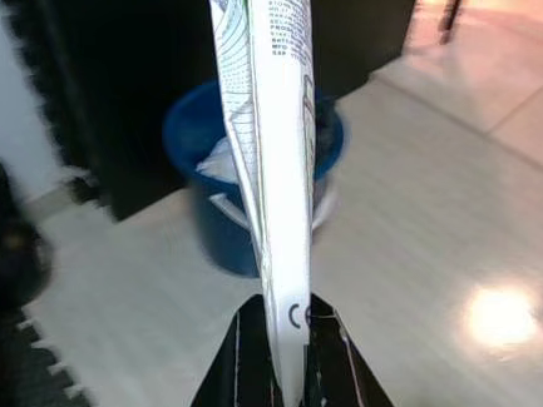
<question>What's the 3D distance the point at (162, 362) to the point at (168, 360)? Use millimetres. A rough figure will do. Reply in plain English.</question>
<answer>The segment joining the point at (162, 362) and the point at (168, 360) has a length of 11 millimetres.</answer>
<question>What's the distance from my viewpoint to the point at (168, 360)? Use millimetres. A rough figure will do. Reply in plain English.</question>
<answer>The depth of the point at (168, 360) is 878 millimetres.</answer>
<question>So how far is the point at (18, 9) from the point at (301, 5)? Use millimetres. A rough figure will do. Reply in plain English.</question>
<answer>Going straight from the point at (18, 9) to the point at (301, 5) covers 807 millimetres.</answer>
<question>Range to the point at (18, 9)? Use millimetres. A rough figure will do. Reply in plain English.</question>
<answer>The point at (18, 9) sits 767 millimetres from the camera.</answer>
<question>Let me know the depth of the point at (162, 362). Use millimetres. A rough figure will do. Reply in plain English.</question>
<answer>Seen from the camera, the point at (162, 362) lies at a depth of 874 millimetres.</answer>
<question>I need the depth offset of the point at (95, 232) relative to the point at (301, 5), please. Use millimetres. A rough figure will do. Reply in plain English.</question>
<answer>The extra depth of the point at (95, 232) over the point at (301, 5) is 929 millimetres.</answer>
